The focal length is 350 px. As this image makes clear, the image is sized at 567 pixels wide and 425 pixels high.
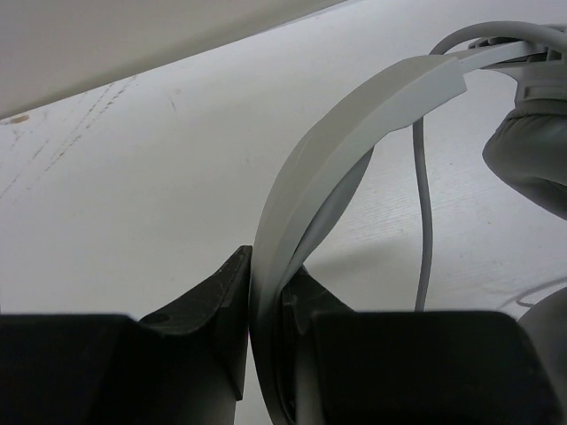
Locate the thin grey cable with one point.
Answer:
[426, 221]

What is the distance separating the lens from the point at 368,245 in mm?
406

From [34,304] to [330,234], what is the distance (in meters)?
0.396

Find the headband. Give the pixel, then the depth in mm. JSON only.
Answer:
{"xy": [354, 133], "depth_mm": 91}

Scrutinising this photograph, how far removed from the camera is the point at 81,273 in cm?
44.8

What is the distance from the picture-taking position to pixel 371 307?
394 millimetres

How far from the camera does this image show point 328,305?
8.3 centimetres

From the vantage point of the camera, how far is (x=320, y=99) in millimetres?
444

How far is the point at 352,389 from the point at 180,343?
2.5 cm

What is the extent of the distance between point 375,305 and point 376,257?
5.5 centimetres

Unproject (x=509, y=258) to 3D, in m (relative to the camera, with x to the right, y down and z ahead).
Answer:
(0.250, 0.046, 0.382)

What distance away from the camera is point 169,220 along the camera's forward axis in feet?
1.456

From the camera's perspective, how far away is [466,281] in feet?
1.262

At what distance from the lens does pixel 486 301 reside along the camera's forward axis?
379 millimetres

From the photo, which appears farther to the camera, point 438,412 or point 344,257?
point 344,257

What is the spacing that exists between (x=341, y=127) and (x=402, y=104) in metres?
0.017

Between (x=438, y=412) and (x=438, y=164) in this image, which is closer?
(x=438, y=412)

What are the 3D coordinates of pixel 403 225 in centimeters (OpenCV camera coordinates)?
(13.8, 0.9, 40.4)

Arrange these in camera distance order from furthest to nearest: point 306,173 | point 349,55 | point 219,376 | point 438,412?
point 349,55
point 306,173
point 219,376
point 438,412
